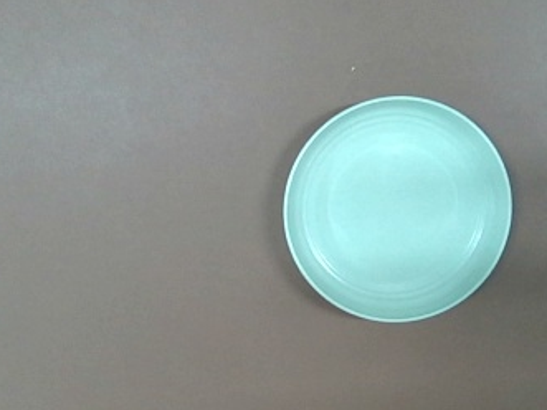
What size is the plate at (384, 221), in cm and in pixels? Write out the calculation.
True size ≈ 18.4 cm
Opposite edges: (316, 290), (478, 129)
Size in the image = sqrt((478 - 316)^2 + (290 - 129)^2) = 228 px
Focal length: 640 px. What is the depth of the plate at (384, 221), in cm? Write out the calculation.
Depth = focal length * true size / size in the image = 640 * 18.4 / 228 = 51.6 cm
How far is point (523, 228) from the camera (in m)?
0.532
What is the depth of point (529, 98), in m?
0.517
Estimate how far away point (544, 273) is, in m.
0.537
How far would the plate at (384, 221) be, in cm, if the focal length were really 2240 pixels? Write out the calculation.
Depth = focal length * true size / size in the image = 2240 * 18.4 / 228 = 180.8 cm
